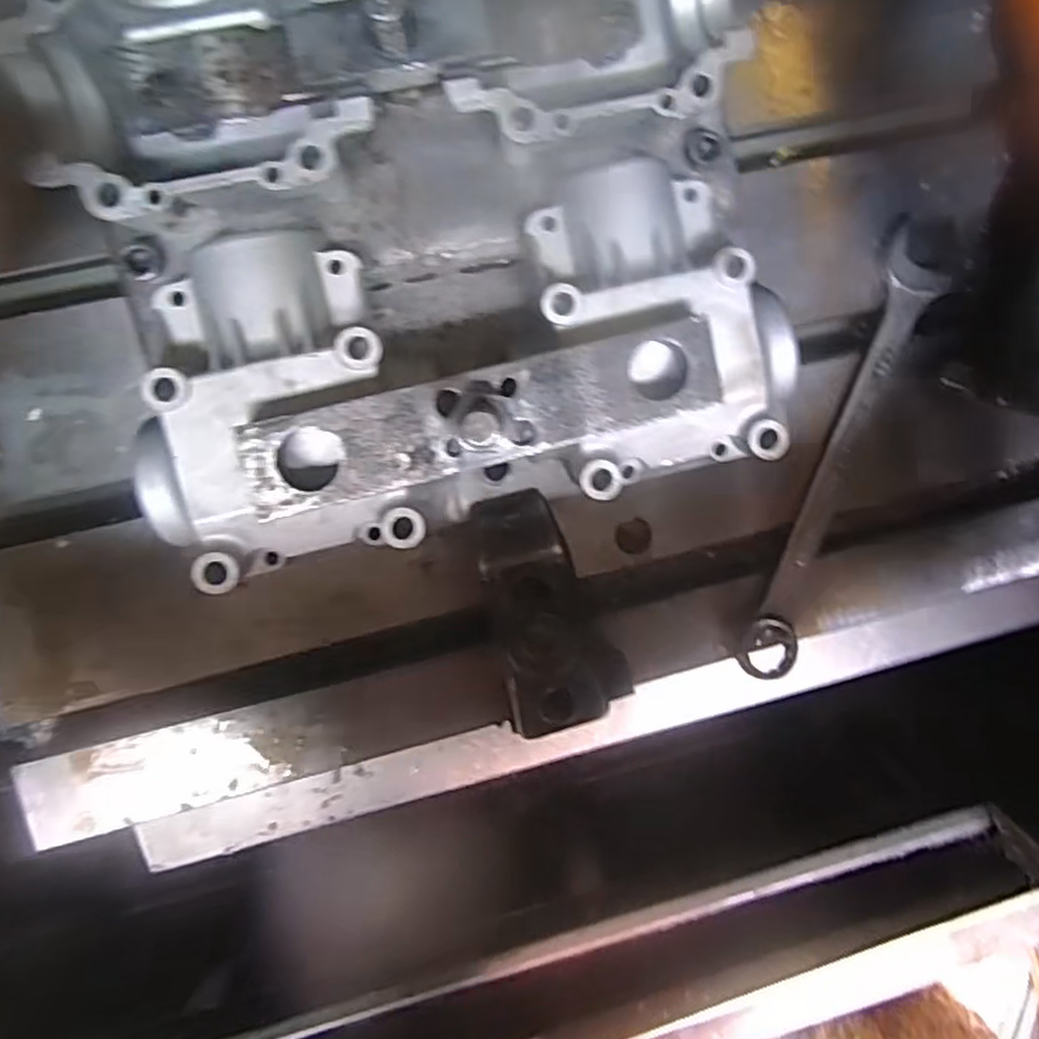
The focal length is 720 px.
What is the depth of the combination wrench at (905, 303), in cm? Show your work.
Opposite edges: (937, 216), (764, 679)
True size across the line of sight: about 27.4 cm
Size in the image = sqrt((937 - 764)^2 + (679 - 216)^2) = 494 px
Depth = focal length * true size / size in the image = 720 * 27.4 / 494 = 39.9 cm
